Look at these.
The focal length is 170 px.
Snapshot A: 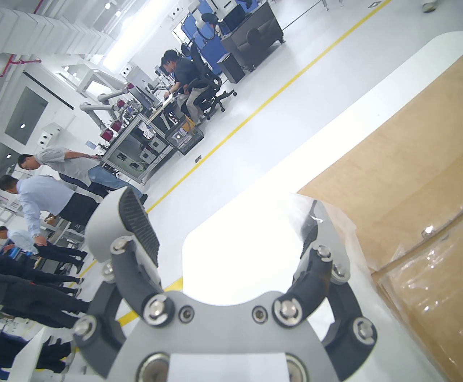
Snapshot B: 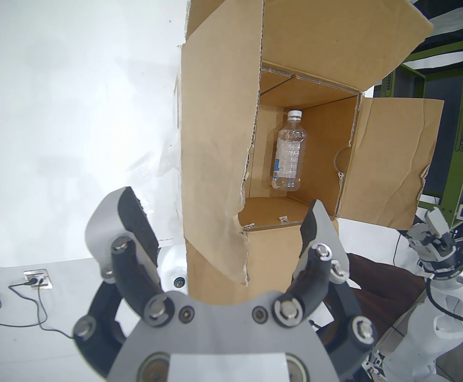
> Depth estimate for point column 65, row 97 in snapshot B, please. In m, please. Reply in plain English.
I'd estimate 0.28 metres.
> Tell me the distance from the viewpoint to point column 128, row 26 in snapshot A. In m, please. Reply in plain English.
4.84 metres, roughly.
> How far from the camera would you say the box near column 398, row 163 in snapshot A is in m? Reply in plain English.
About 0.16 metres.
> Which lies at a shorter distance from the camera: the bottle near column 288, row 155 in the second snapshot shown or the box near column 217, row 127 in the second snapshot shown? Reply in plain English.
The box, it seems.
